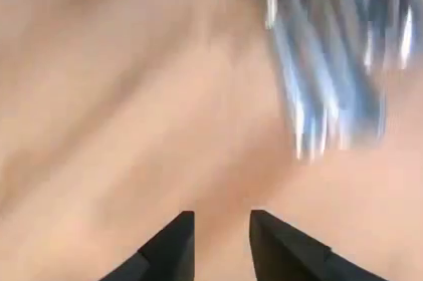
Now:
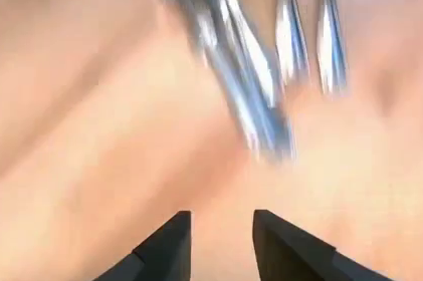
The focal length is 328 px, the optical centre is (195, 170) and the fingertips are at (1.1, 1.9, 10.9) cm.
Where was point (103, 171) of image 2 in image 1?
[137, 178]
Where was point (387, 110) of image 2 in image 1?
out of view
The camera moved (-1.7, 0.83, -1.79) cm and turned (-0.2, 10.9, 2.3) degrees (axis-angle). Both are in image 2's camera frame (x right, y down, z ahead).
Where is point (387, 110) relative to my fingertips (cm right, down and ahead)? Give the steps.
In image 1: out of view, so can't triangulate
Estimated depth ~ 22.7 cm
Right of the camera ~ 13.5 cm
Down from the camera ~ -4.2 cm
From the fingertips = (right, down, depth) - fingertips = (13.5, -4.2, 22.7) - (1.1, 1.9, 10.9) = (12.4, -6.1, 11.8) cm
Is that point where the fingertips would close? no
